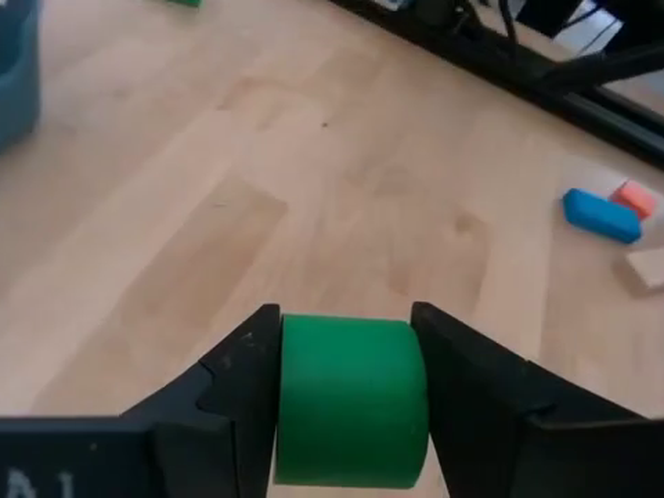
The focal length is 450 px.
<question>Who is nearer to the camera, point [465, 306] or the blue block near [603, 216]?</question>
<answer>point [465, 306]</answer>
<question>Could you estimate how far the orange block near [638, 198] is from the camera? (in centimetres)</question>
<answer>40.9</answer>
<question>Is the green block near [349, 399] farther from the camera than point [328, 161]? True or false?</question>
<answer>False.</answer>
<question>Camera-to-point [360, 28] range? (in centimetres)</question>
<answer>46.1</answer>
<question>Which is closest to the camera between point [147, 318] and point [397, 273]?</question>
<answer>point [147, 318]</answer>
